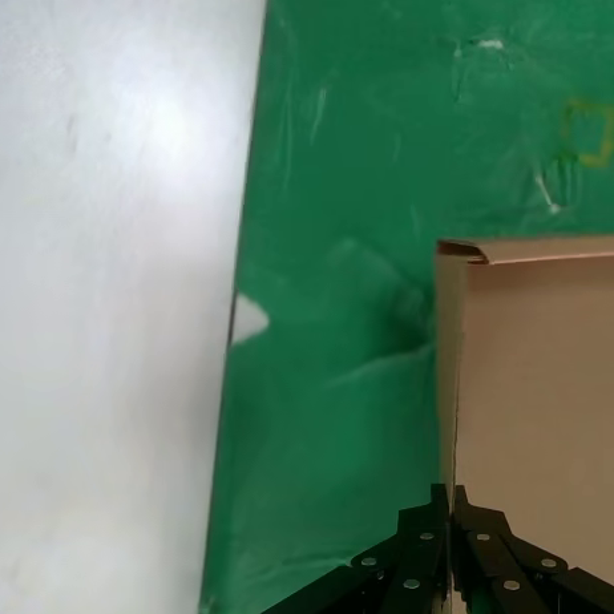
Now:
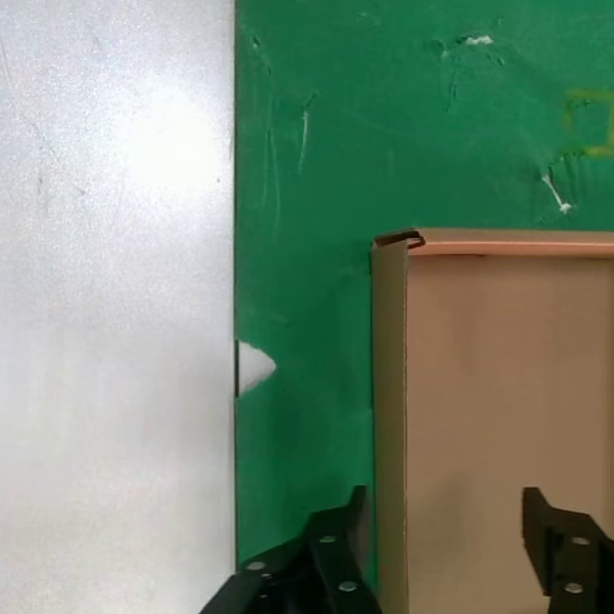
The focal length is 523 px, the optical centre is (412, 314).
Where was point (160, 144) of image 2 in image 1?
[185, 101]
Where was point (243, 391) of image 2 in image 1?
[236, 342]
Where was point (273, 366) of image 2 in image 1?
[266, 321]
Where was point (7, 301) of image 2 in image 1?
[28, 228]
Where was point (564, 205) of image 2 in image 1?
[553, 206]
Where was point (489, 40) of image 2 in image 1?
[500, 45]
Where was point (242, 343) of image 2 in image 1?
[240, 296]
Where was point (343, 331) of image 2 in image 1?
[336, 297]
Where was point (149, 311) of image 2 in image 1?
[158, 255]
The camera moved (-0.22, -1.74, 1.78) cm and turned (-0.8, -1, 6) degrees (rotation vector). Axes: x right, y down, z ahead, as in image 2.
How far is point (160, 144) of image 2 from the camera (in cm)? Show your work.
Match in image 1: (185, 101)
Lens distortion: small
With the camera's turn undone = (185, 101) rotated by (0.8, 1, -6) degrees = (173, 119)
Parallax in y = 119 - 144 = -25 px
Pixels from centre = 119 - 314 = -195 px
Depth = (focal length · move down - pixels from centre · move ahead) / parallax = (523 · (-1.74) - (-195) · 1.78) / (-25) = (-910.02 - (-347.1)) / (-25) = -562.92 / (-25) = 22.5 cm
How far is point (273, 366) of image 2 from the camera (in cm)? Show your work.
Match in image 1: (266, 321)
Lens distortion: small
With the camera's turn undone = (266, 321) rotated by (0.8, 1, -6) degrees = (277, 328)
Parallax in y = 328 - 366 = -38 px
Pixels from centre = 328 - 314 = 14 px
Depth = (focal length · move down - pixels from centre · move ahead) / parallax = (523 · (-1.74) - 14 · 1.78) / (-38) = (-910.02 - 24.92) / (-38) = -934.94 / (-38) = 24.6 cm
